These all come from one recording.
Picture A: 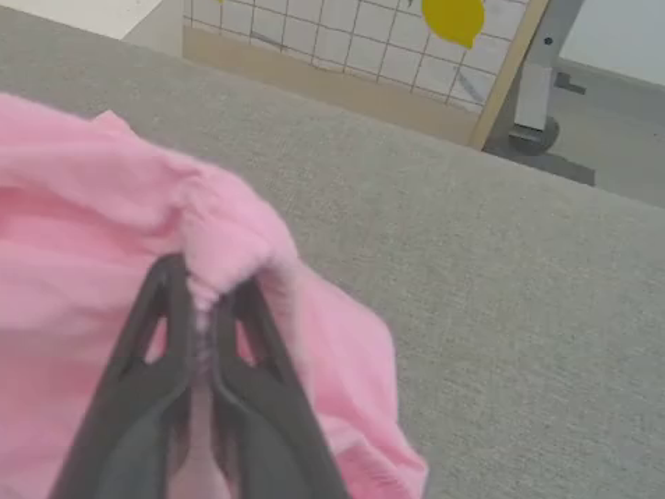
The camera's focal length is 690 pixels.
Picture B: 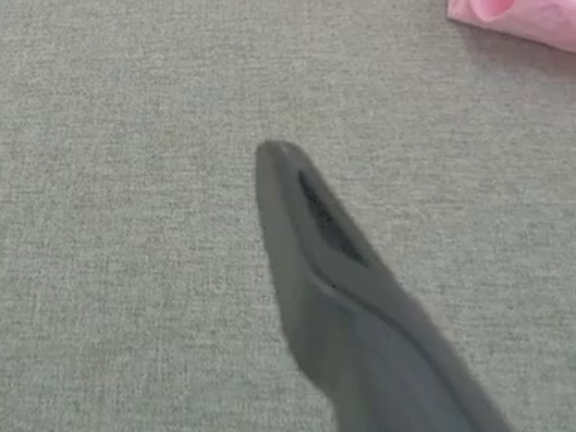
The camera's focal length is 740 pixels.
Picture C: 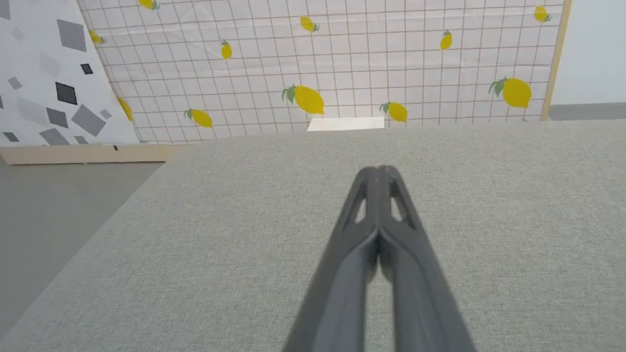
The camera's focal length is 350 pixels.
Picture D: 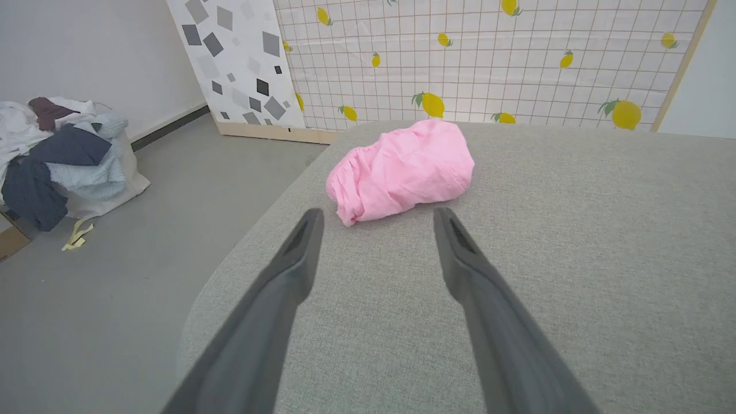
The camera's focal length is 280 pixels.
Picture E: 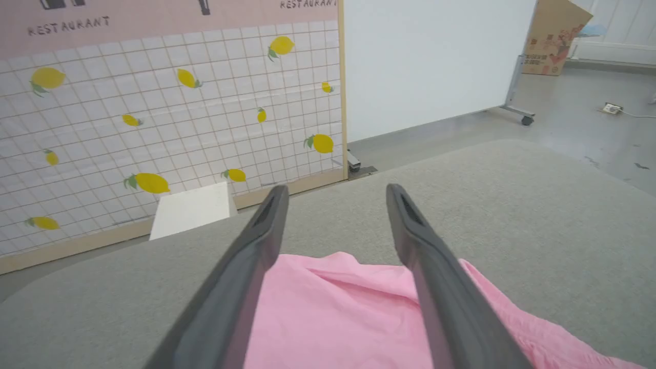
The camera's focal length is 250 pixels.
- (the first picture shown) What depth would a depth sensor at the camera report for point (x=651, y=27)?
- 102.1 centimeters.
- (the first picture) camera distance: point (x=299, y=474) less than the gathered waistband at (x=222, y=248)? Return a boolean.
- True
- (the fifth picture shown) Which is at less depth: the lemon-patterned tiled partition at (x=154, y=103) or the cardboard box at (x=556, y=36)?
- The lemon-patterned tiled partition.
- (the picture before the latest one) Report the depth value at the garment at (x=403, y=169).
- 29.5 centimeters.
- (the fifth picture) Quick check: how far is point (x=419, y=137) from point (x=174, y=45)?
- 119.4 centimeters.
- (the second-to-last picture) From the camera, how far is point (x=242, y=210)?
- 100.1 centimeters.
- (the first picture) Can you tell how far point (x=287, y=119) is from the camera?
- 45.6 centimeters.
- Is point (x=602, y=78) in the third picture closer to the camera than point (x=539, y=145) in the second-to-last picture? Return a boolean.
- False
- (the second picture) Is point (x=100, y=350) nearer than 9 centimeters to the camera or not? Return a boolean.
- False
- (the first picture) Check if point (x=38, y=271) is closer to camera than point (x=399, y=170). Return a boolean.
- True
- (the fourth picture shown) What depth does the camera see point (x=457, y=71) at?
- 91.5 centimeters.
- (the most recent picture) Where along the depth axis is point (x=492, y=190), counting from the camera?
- 42.9 centimeters.
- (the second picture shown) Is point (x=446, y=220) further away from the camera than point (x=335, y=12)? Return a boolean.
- False
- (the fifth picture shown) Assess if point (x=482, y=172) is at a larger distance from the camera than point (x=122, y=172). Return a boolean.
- False
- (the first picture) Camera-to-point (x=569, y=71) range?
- 108.4 centimeters.
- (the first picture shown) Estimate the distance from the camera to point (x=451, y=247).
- 40.1 centimeters.
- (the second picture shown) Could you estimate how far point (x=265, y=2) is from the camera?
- 29.2 centimeters.
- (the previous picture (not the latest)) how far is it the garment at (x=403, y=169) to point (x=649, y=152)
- 36.1 centimeters.
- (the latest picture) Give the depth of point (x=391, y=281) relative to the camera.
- 27.4 centimeters.
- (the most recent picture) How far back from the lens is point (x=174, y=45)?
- 63.7 centimeters.
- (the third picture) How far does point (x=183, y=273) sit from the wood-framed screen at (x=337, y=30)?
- 74.0 centimeters.
